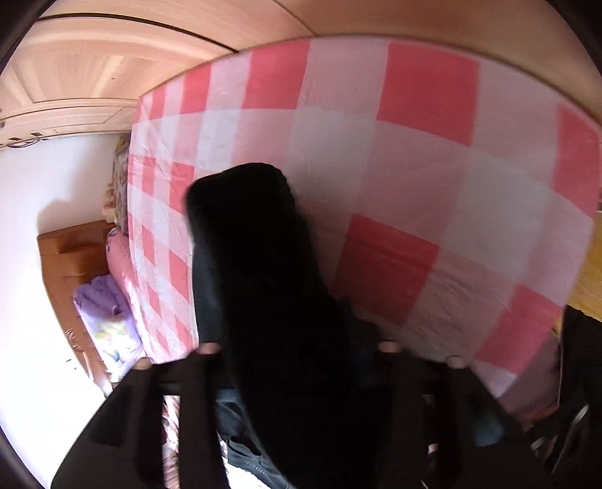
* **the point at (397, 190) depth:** 97 mm
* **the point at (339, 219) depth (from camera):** 118 mm
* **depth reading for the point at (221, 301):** 90 mm
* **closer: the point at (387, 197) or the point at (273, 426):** The point at (273, 426)
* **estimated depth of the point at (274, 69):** 113 mm
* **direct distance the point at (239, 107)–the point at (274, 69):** 38 mm
